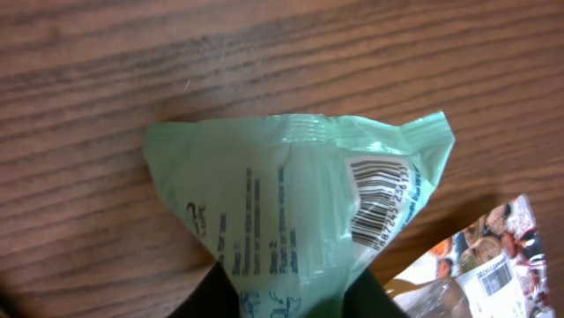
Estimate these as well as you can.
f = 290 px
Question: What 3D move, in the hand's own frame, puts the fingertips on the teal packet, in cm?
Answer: 0.4 centimeters right; 2.8 centimeters up; 0.0 centimeters back

